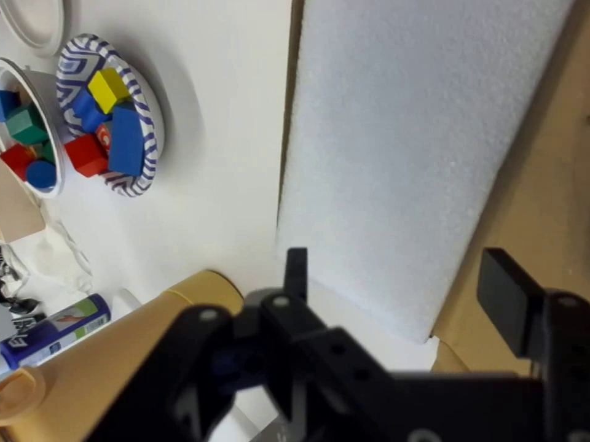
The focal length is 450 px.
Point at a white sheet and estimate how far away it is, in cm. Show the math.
Location: (398, 141)
Opposite edges: (296, 85), (497, 173)
Size in the image = √((497 − 296)² + (173 − 85)²) = 219 px
Physical size ≈ 12.0 cm
Depth = focal length × physical size / size in the image = 450 × 12.0 / 219 = 24.7 cm
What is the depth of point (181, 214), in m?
0.462
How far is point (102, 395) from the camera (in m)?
0.353
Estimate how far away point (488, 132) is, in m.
0.216
